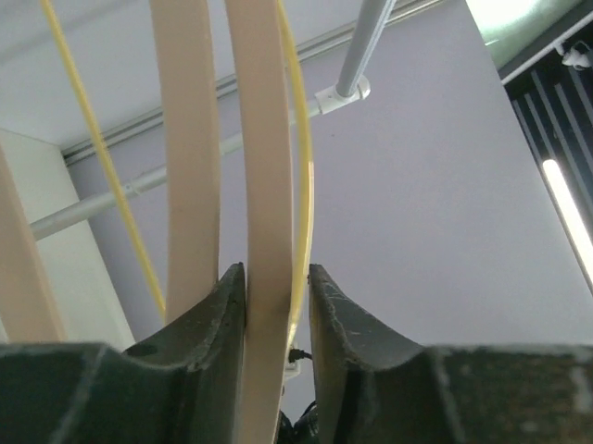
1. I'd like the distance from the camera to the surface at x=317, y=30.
The depth is 826 millimeters.
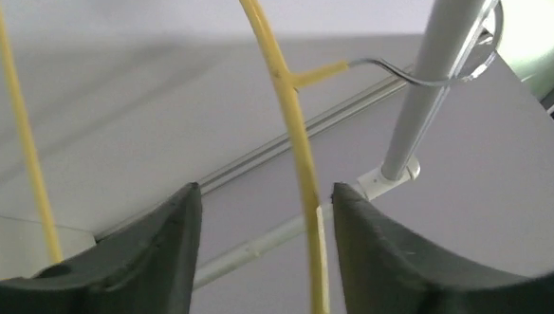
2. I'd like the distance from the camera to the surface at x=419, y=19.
The depth is 705 millimeters.
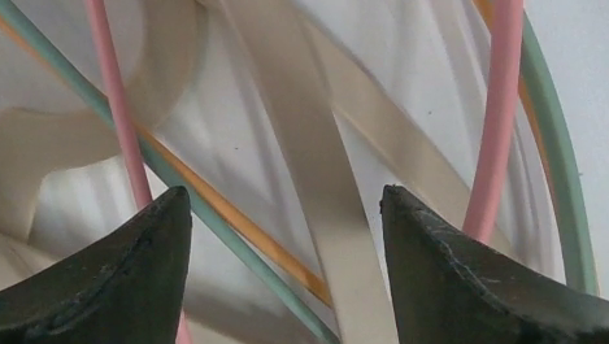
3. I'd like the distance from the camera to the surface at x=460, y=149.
The depth is 198 millimeters.
